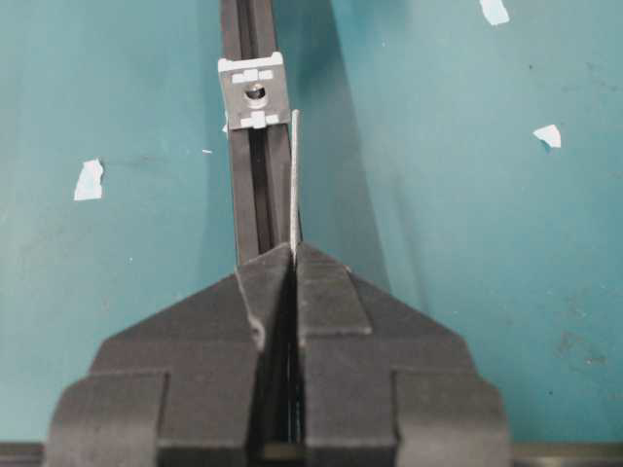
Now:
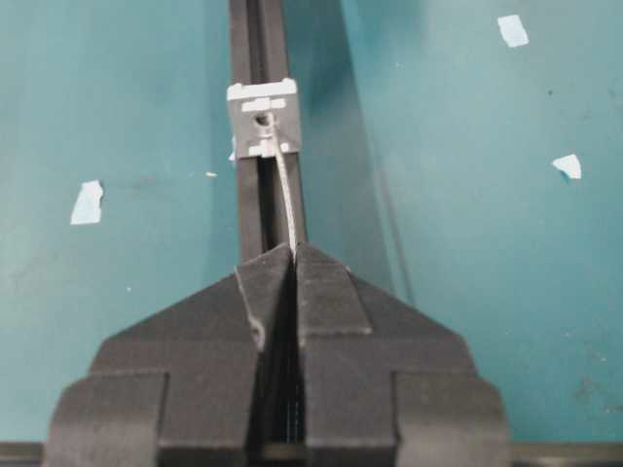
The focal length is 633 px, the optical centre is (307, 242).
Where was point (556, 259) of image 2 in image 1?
[538, 222]
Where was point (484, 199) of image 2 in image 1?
[468, 169]
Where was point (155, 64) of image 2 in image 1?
[149, 49]
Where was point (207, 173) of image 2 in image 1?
[203, 150]
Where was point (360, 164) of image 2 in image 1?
[349, 139]
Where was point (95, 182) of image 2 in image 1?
[96, 161]
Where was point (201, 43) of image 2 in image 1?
[193, 27]
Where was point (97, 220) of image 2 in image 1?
[99, 196]
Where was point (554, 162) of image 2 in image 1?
[535, 132]
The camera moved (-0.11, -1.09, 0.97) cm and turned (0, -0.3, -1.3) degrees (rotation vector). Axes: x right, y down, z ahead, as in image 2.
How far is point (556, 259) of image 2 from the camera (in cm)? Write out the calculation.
Match in image 1: (538, 222)
Lens distortion: small
With the camera's turn undone = (538, 222) rotated by (0, 0.3, 1.3) degrees = (542, 227)
Shift in y = 227 - 259 = -32 px
Pixels from centre = 227 - 242 = -15 px
Depth = (focal length · move down - pixels from centre · move ahead) / shift = (633 · (-1.09) - (-15) · 0.97) / (-32) = (-689.97 - (-14.55)) / (-32) = -675.42 / (-32) = 21.1 cm
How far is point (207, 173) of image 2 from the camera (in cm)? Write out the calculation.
Match in image 1: (203, 150)
Lens distortion: small
With the camera's turn undone = (203, 150) rotated by (0, 0.3, 1.3) degrees = (209, 148)
Shift in y = 148 - 173 = -25 px
Pixels from centre = 148 - 242 = -94 px
Depth = (focal length · move down - pixels from centre · move ahead) / shift = (633 · (-1.09) - (-94) · 0.97) / (-25) = (-689.97 - (-91.18)) / (-25) = -598.79 / (-25) = 24.0 cm
